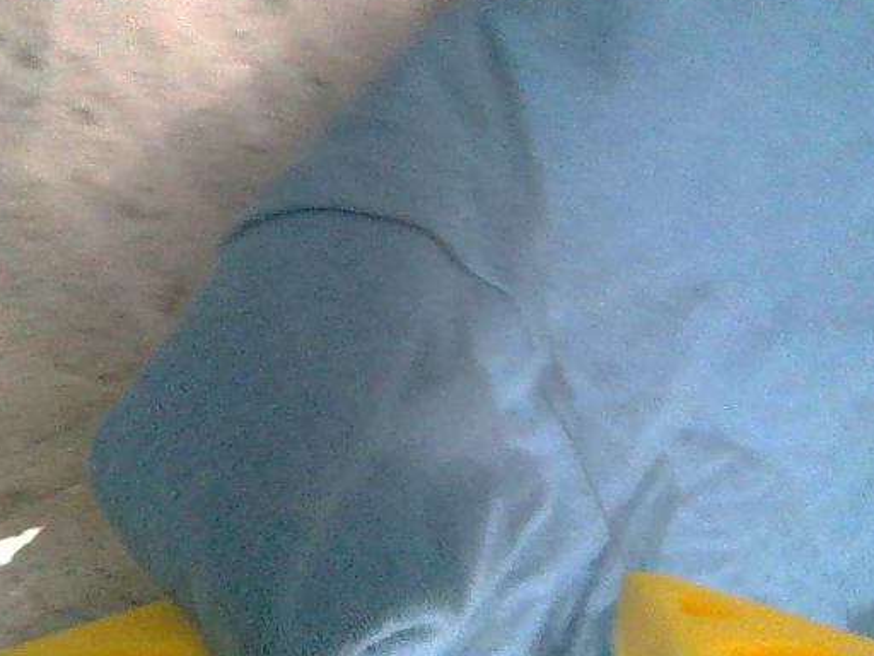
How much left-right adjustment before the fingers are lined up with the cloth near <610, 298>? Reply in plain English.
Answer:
About 3.5 cm right.
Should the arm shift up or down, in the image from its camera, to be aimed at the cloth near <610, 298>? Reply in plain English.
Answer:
Nudge it up.
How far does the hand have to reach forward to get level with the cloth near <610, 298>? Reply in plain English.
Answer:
The cloth near <610, 298>: 7.2 cm.
